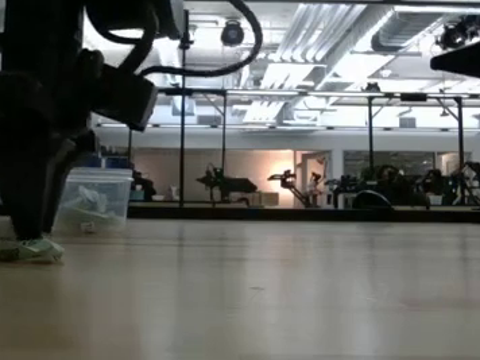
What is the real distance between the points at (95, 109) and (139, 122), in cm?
3.6
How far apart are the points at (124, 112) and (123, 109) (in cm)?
0.2
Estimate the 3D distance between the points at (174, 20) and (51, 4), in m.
0.087
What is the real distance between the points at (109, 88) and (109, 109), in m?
0.015
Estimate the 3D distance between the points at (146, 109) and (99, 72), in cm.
4.2
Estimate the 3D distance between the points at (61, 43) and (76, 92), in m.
0.036
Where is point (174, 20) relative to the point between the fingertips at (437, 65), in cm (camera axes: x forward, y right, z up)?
-10.5, -24.5, 1.0
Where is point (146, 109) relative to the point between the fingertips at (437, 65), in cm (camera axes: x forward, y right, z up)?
-10.2, -26.5, -5.3
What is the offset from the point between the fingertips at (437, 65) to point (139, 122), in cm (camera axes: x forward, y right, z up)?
-10.9, -26.9, -6.3
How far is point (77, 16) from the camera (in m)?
0.326
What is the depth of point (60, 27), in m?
0.311
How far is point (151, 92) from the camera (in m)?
0.315
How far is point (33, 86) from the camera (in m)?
0.235
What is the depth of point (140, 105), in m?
0.307
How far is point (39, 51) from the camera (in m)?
0.302
